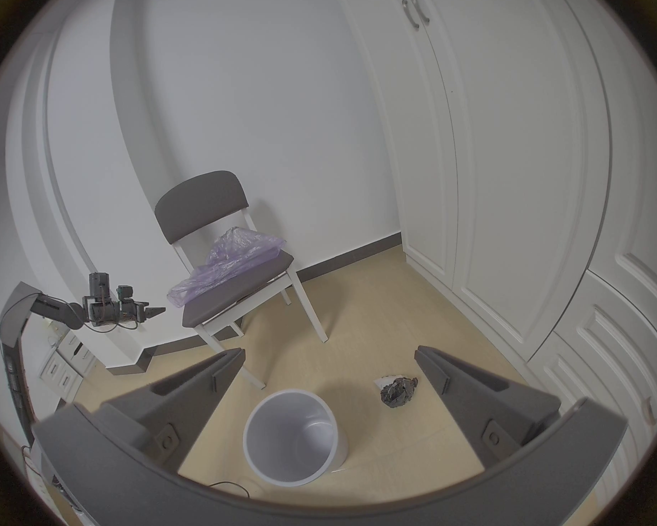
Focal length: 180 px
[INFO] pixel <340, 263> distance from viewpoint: 48 in
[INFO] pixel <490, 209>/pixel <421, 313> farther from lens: pixel <421, 313>
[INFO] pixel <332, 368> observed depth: 26 in
